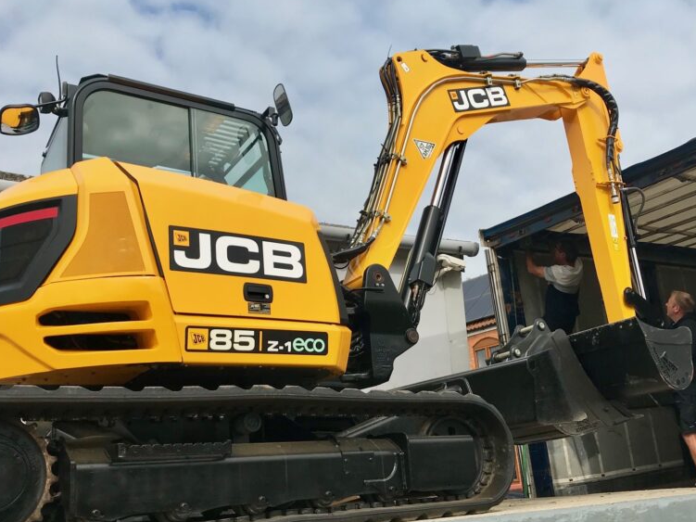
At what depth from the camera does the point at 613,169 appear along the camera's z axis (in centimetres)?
634

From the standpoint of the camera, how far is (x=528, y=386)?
5.45 m

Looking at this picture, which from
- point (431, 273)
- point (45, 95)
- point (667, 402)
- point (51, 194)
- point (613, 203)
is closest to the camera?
point (51, 194)

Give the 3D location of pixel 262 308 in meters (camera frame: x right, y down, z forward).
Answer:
(-0.45, 0.25, 3.87)

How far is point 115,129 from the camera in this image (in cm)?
435

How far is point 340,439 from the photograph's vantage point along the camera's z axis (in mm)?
4079

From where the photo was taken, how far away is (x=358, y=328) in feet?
15.7

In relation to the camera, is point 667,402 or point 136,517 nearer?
point 136,517

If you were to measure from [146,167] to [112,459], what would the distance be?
170cm

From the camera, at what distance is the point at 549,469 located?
8.36 m

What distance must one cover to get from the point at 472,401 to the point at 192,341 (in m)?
1.75

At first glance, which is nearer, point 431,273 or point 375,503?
point 375,503

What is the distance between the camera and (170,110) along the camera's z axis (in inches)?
178

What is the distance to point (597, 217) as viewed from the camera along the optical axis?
6234mm

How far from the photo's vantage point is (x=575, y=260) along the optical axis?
9256 mm

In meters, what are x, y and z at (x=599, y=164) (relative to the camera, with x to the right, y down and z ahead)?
(2.16, -0.83, 6.35)

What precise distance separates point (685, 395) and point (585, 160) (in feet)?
8.78

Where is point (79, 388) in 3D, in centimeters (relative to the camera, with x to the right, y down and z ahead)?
(-118, 56, 325)

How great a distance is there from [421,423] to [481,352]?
34.6 metres

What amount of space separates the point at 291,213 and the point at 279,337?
761 millimetres

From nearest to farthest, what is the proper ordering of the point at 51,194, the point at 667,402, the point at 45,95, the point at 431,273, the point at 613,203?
1. the point at 51,194
2. the point at 45,95
3. the point at 431,273
4. the point at 613,203
5. the point at 667,402

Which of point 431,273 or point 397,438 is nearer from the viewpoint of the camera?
point 397,438

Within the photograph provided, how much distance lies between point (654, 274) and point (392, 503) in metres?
7.53
